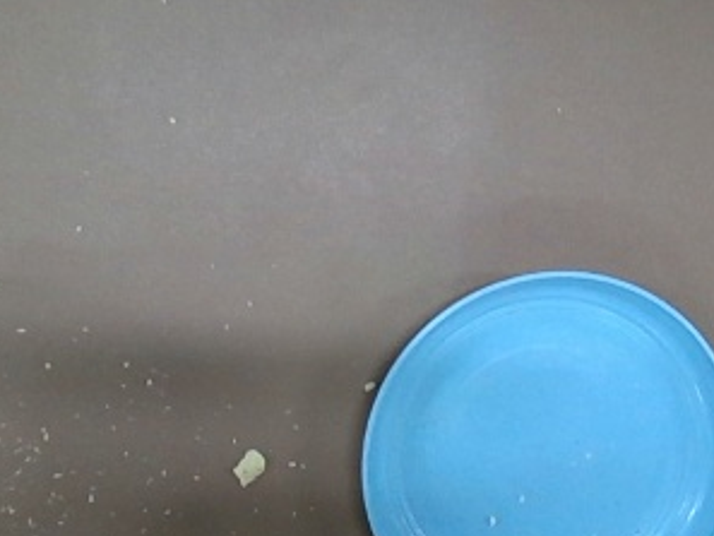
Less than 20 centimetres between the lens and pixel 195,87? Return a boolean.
False
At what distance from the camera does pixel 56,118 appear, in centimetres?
46.3 centimetres.
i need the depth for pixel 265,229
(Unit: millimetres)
474 millimetres.
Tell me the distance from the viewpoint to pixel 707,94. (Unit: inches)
19.1 inches.
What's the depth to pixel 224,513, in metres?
0.479 metres.
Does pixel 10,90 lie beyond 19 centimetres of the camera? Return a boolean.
True
